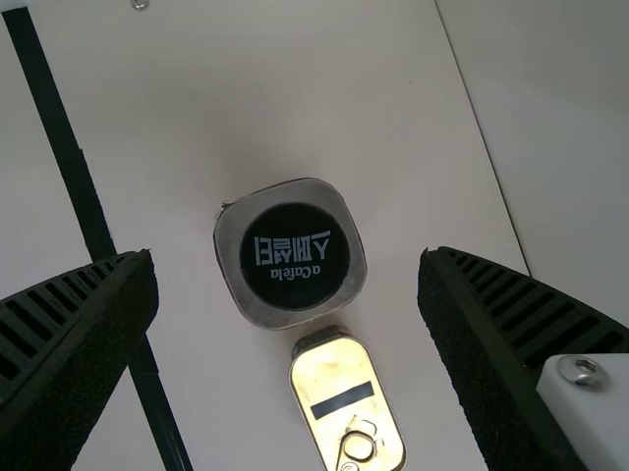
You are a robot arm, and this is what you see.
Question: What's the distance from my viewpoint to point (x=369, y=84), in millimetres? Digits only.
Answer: 308

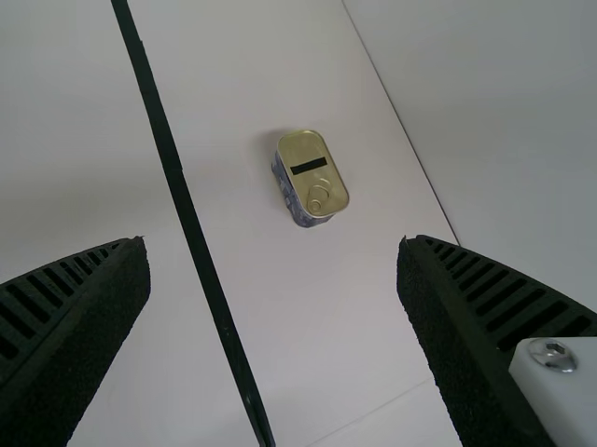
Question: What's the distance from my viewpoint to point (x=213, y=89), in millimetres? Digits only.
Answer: 446

